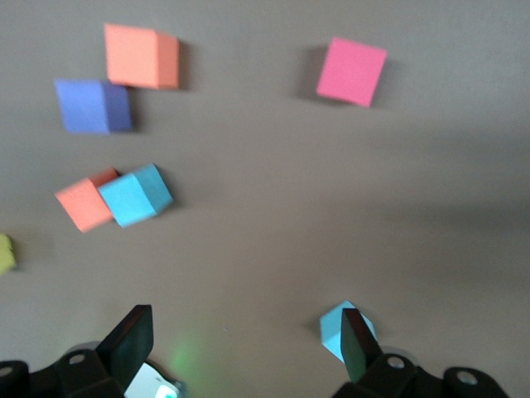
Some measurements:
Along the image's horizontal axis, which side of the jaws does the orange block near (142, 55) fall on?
left
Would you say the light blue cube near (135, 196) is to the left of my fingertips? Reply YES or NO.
YES
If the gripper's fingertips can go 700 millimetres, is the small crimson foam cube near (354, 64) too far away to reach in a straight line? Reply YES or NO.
NO
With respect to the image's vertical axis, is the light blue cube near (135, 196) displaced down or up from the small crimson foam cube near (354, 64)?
down
